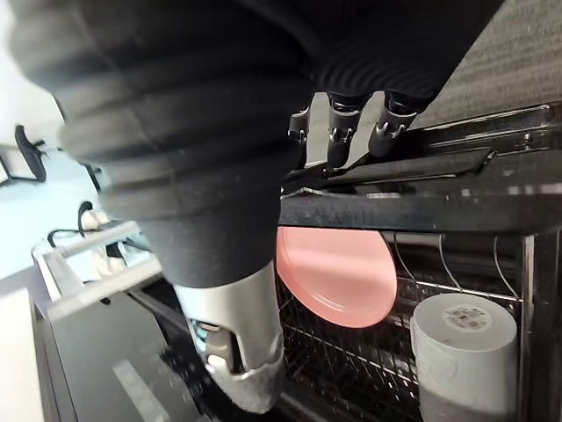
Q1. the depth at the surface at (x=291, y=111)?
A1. 0.063 m

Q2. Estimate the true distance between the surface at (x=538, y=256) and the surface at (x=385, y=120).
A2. 0.102 m

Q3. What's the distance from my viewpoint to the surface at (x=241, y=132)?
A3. 0.053 m

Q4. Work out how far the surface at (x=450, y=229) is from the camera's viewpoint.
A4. 0.095 m

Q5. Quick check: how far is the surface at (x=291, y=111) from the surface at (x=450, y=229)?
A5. 0.073 m

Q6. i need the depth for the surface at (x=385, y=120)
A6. 0.149 m

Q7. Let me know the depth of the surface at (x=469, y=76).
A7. 0.540 m

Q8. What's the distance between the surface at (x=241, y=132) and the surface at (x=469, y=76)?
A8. 0.691 m

